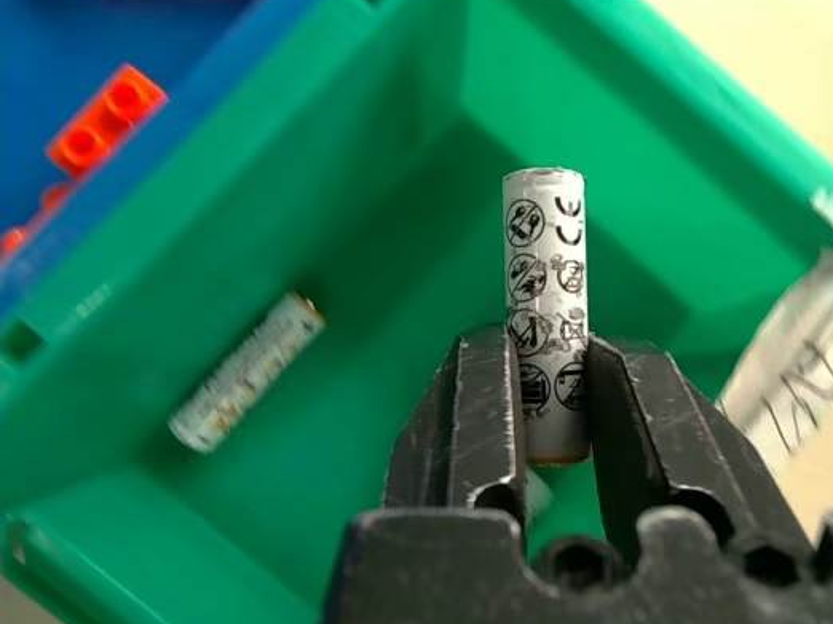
How wide does the hand have to open to take the battery seen at x=292, y=323? [mm]
Answer: 13
The battery seen at x=292, y=323, length end to end? [mm]
Answer: 48
Depth to the small orange two-stud plastic brick seen at x=130, y=96, please. [mm]
Answer: 155
